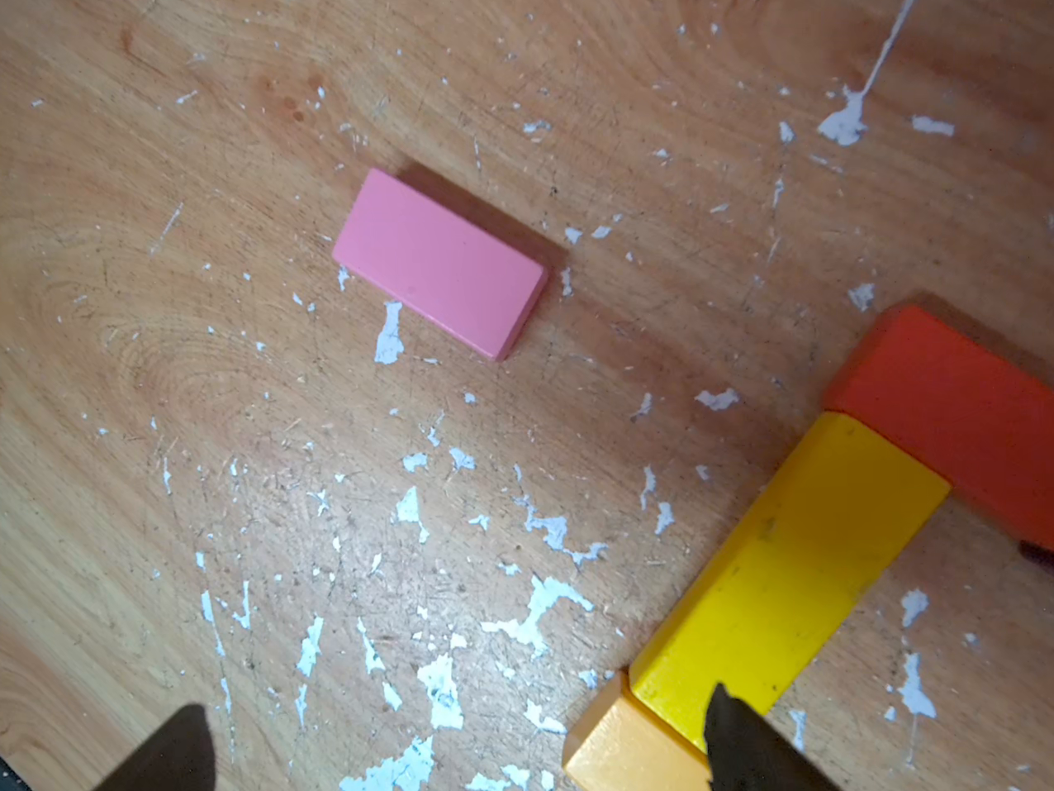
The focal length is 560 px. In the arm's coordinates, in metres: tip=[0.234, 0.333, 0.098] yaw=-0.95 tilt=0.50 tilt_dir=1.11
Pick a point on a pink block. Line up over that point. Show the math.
Pink block: at (439, 261)
Spot straight below the gripper: (529, 580)
Offset right in the picture ~ -0.024 m
Offset up in the picture ~ 0.091 m
Picture right, in the arm's axes = (cos(yaw), sin(yaw)) = (cos(-0.95), sin(-0.95)) = (0.582, -0.813)
Picture up, in the arm's axes = (-sin(yaw), cos(yaw)) = (0.813, 0.582)
Move = offset right * picture right + offset up * picture up = -0.024 * (0.582, -0.813) + 0.091 * (0.813, 0.582) = (0.060, 0.072) m
Target = tip + move = (0.234, 0.333) + (0.060, 0.072) = (0.294, 0.405) m
Length of the move = sqrt(0.060**2 + 0.072**2) = 0.094 m
Lined up to begin with (within 0.02 m)? 0.094 >= 0.02, so no
